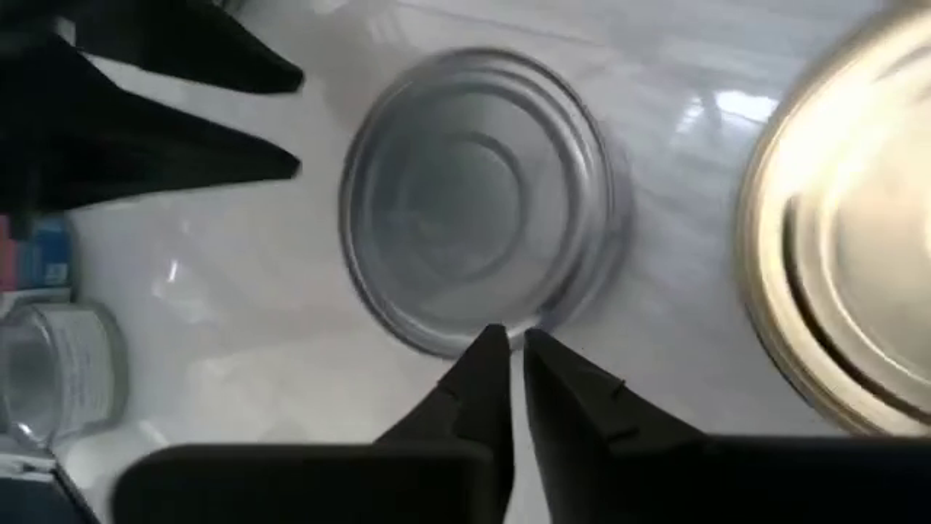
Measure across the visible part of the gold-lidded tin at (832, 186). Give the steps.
True span ≈ 9.0 cm
Edges: (832, 53), (832, 419)
Span in pixels = 419 - 53 = 366 px
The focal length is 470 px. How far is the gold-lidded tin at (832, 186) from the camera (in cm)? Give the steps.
Depth = focal length × true span / span in pixels = 470 × 9.0 / 366 = 11.6 cm
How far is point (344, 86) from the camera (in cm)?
19.2
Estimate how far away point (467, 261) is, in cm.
14.9
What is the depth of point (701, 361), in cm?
12.9
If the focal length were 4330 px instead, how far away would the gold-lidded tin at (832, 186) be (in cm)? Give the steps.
Depth = focal length × true span / span in pixels = 4330 × 9.0 / 366 = 106.5 cm
